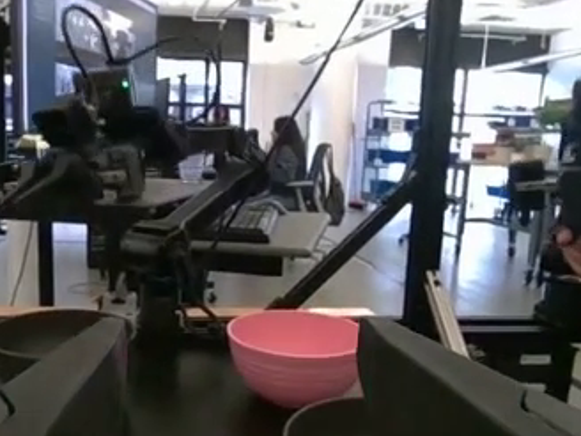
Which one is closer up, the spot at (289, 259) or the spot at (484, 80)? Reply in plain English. The spot at (289, 259) is in front.
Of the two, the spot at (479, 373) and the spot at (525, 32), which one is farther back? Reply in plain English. My answer is the spot at (525, 32).
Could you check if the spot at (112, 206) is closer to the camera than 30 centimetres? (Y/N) N.
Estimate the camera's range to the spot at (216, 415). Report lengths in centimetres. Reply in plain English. Close to 56.5 centimetres.
